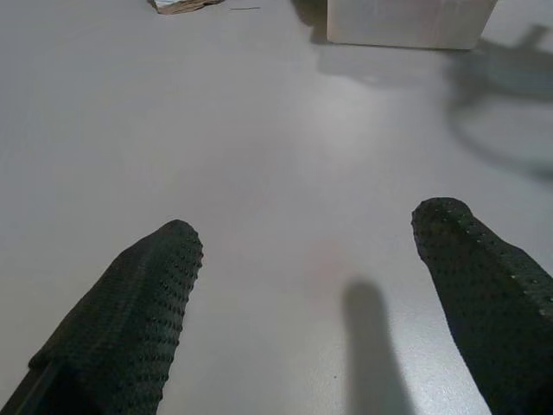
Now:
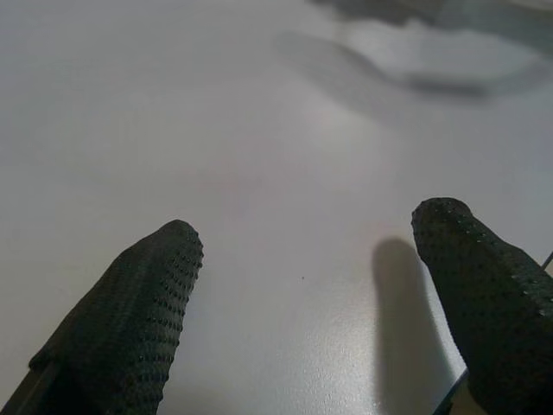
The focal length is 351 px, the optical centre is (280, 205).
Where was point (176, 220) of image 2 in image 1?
on the gripper
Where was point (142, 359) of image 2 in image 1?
on the gripper
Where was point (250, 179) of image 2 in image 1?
[250, 253]
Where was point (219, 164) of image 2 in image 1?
[220, 240]
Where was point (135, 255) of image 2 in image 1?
on the gripper
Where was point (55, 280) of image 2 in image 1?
hidden
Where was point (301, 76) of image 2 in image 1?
[293, 145]
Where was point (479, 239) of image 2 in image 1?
on the gripper
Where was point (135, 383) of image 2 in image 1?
on the gripper
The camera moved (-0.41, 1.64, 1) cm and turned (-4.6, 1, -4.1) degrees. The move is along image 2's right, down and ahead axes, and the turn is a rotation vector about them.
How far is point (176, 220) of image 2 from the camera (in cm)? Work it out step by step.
Match in image 1: it moves with the camera, so can't triangulate
Depth ≈ 9.3 cm
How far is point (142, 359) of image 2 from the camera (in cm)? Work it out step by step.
Match in image 1: it moves with the camera, so can't triangulate
Depth ≈ 6.2 cm
